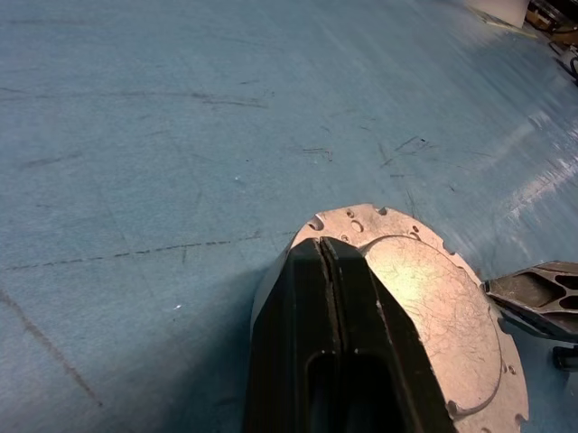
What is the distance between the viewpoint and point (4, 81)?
13.8 centimetres

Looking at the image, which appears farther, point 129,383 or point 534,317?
point 534,317

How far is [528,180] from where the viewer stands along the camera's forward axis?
31.7cm

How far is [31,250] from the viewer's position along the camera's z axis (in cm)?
10.8

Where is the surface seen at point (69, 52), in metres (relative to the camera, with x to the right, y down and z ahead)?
(-0.101, -0.077, 0.162)

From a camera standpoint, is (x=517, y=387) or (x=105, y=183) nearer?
(x=517, y=387)

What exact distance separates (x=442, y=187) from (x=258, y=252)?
157 millimetres

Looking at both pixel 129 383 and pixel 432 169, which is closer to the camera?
pixel 129 383

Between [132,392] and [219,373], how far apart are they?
26 millimetres

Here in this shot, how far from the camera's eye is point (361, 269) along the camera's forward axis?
0.258ft

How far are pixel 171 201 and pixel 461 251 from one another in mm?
166

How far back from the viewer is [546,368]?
7.15 inches

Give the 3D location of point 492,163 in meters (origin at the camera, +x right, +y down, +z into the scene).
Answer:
(0.175, -0.048, 0.303)

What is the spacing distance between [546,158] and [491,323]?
1.137 ft

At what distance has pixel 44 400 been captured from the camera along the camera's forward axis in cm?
9.0

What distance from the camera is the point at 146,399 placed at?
3.93 inches

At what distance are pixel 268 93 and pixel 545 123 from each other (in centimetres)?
41.7

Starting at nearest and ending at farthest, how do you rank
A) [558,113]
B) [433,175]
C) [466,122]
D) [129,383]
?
1. [129,383]
2. [433,175]
3. [466,122]
4. [558,113]

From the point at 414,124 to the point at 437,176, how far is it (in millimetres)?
54

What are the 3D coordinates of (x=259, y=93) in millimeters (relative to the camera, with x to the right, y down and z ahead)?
(-17, -74, 209)

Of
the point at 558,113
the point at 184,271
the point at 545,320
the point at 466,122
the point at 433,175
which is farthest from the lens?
the point at 558,113

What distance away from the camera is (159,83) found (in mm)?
177

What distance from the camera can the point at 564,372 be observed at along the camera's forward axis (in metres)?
0.187
